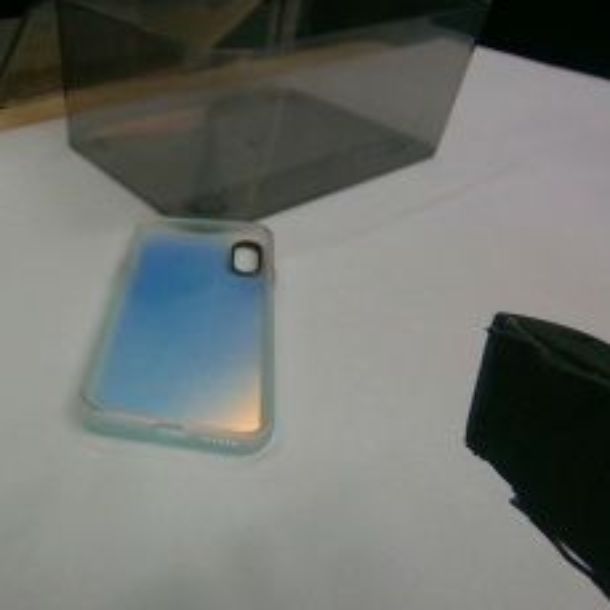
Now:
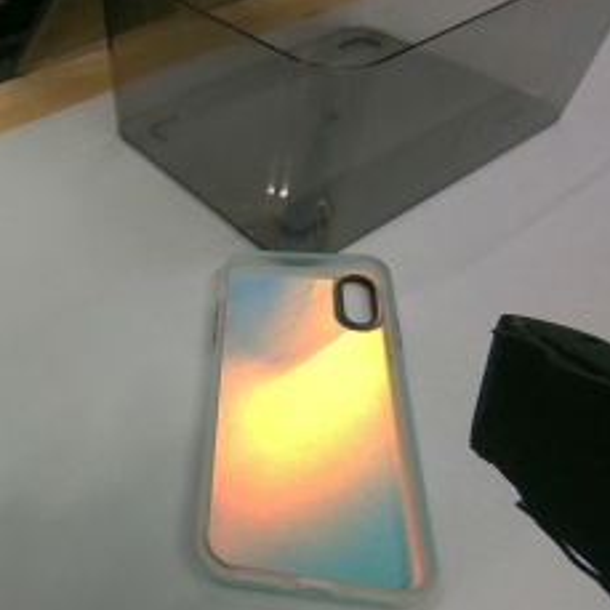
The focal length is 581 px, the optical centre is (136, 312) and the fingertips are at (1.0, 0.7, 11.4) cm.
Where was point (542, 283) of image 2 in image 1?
[402, 259]
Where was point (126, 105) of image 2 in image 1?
[76, 124]
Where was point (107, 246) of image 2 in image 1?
[45, 215]
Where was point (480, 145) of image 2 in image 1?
[361, 160]
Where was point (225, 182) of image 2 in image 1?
[154, 181]
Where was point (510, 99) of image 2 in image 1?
[394, 139]
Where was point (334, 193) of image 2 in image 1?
[241, 189]
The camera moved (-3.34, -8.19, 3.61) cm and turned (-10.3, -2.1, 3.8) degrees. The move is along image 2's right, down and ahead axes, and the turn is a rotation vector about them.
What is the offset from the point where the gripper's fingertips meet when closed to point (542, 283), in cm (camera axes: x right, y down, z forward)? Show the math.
Match in image 1: (402, 259)
Lens distortion: small
Without the rotation = (402, 259) rotated by (10.3, 2.1, -3.8) degrees = (431, 129)
Parallax in y = 129 - 283 = -154 px
Pixels from centre = 129 - 312 = -183 px
Depth = (focal length · move down - pixels from centre · move ahead) / parallax = (581 · (-8.19) - (-183) · 3.61) / (-154) = (-4758.39 - (-660.63)) / (-154) = -4097.76 / (-154) = 26.6 cm
Right of the camera ≈ 18.8 cm
Down from the camera ≈ -1.3 cm
Offset = (right, down, depth) - fingertips = (18.8, -1.3, 26.6) - (1.0, 0.7, 11.4) = (17.8, -2.0, 15.2) cm
Would closing now pinch that exact spot? no
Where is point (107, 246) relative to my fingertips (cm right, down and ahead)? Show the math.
Match in image 1: (45, 215)
Lens distortion: small
Without the rotation = (45, 215) rotated by (10.3, 2.1, -3.8) degrees = (53, 110)
Parallax in y = 110 - 246 = -136 px
Pixels from centre = 110 - 312 = -202 px
Depth = (focal length · move down - pixels from centre · move ahead) / parallax = (581 · (-8.19) - (-202) · 3.61) / (-136) = (-4758.39 - (-729.22)) / (-136) = -4029.17 / (-136) = 29.6 cm
Right of the camera = (x - centre x) · depth / focal length = (107 - 136) · 29.6 / 581 = -1.5 cm
Down from the camera = (y - centre y) · depth / focal length = (246 - 312) · 29.6 / 581 = -3.4 cm
Offset = (right, down, depth) - fingertips = (-1.5, -3.4, 29.6) - (1.0, 0.7, 11.4) = (-2.5, -4.1, 18.2) cm
Would closing now pinch that exact spot? no
